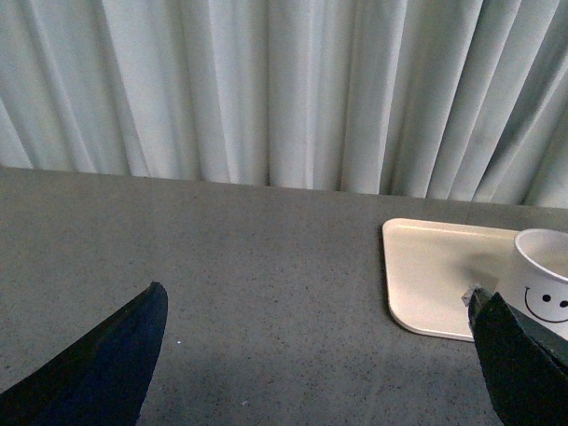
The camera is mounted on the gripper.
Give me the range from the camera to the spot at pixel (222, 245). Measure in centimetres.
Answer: approx. 52.9 centimetres
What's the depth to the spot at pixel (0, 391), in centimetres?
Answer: approx. 32.0 centimetres
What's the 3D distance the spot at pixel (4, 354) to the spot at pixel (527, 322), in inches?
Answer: approx. 17.3 inches
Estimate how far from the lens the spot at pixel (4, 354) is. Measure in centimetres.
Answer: approx. 35.5 centimetres
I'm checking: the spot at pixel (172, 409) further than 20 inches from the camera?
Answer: no
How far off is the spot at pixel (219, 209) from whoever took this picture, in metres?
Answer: approx. 0.623 metres
